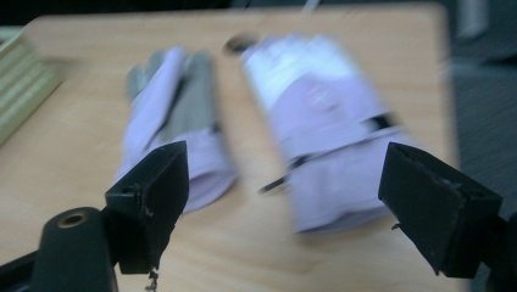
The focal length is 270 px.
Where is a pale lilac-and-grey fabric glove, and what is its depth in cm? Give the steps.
Pixel: (170, 83)
Endpoints: (124, 142), (215, 121)
Apparent size = √((215 − 124)² + (142 − 121)²) = 93 px
Real size ≈ 9.8 cm
Distance from the camera = focal length × real size / apparent size = 270 × 9.8 / 93 = 28.5 cm
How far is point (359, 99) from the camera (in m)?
0.243
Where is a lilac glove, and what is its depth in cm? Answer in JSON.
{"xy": [323, 108], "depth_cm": 23.7}
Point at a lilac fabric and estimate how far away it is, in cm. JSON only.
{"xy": [212, 175], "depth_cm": 23.5}
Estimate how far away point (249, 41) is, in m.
0.382
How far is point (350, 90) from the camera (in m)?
0.250
